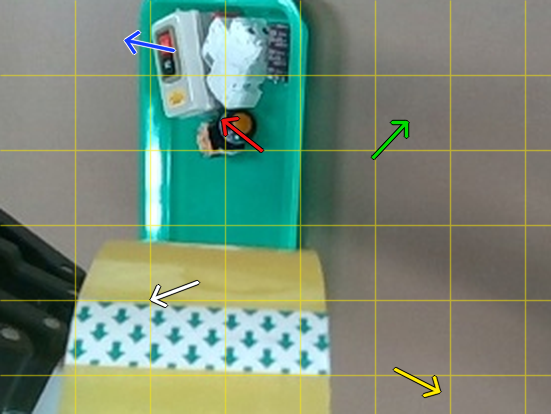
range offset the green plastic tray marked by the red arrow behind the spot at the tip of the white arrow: 62.9 centimeters
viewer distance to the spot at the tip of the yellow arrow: 65.2 centimeters
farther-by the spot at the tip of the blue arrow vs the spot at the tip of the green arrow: 32.1 centimeters
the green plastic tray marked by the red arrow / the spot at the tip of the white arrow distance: 63.8 centimeters
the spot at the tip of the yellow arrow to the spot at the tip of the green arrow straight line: 23.1 centimeters
